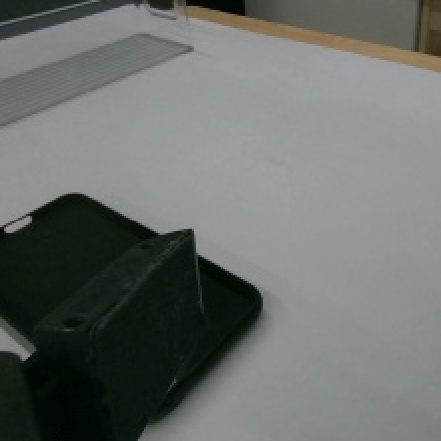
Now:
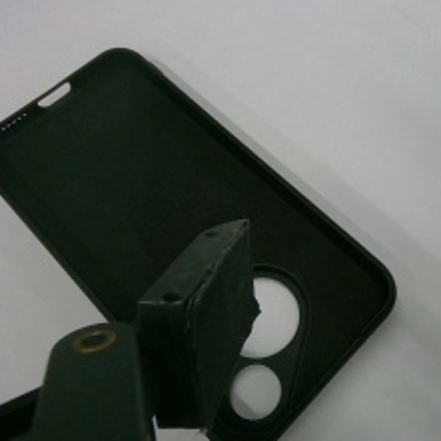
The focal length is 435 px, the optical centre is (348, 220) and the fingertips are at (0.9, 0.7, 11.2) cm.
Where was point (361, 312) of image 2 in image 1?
[235, 320]
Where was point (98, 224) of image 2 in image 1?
[42, 298]
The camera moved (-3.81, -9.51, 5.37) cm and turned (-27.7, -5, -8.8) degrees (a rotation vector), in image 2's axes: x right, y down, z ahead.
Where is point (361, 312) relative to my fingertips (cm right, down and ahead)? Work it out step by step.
In image 1: (235, 320)
Lens distortion: small
Corrected for the turn = (235, 320) rotated by (27.7, 5, 8.8) degrees = (276, 90)
Disparity in y = 90 − 312 = -222 px
Pixels from centre = 90 − 220 = -130 px
Depth = (focal length × move down − pixels from centre × move ahead) ÷ disparity = (435 × (-9.51) − (-130) × 5.37) ÷ (-222) = (-4136.85 − (-698.1)) ÷ (-222) = -3438.75 ÷ (-222) = 15.5 cm
Right of the camera = (x − centre x) × depth ÷ focal length = (361 − 348) × 15.5 ÷ 435 = 0.5 cm
Down from the camera = (y − centre y) × depth ÷ focal length = (312 − 220) × 15.5 ÷ 435 = 3.3 cm
Offset = (right, down, depth) − fingertips = (0.5, 3.3, 15.5) − (0.9, 0.7, 11.2) = (-0.4, 2.6, 4.3) cm
If I closed now, would that point be between the fingertips? no
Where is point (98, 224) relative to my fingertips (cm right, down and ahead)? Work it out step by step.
In image 1: (42, 298)
Lens distortion: small
Corrected for the turn = (42, 298) rotated by (27.7, 5, 8.8) degrees = (89, 38)
Disparity in y = 38 − 224 = -186 px
Pixels from centre = 38 − 220 = -182 px
Depth = (focal length × move down − pixels from centre × move ahead) ÷ disparity = (435 × (-9.51) − (-182) × 5.37) ÷ (-186) = (-4136.85 − (-977.34)) ÷ (-186) = -3159.51 ÷ (-186) = 17.0 cm
Right of the camera = (x − centre x) × depth ÷ focal length = (98 − 348) × 17.0 ÷ 435 = -9.8 cm
Down from the camera = (y − centre y) × depth ÷ focal length = (224 − 220) × 17.0 ÷ 435 = 0.2 cm
Offset = (right, down, depth) − fingertips = (-9.8, 0.2, 17.0) − (0.9, 0.7, 11.2) = (-10.7, -0.5, 5.8) cm
If I closed now, would that point be between the fingertips? no
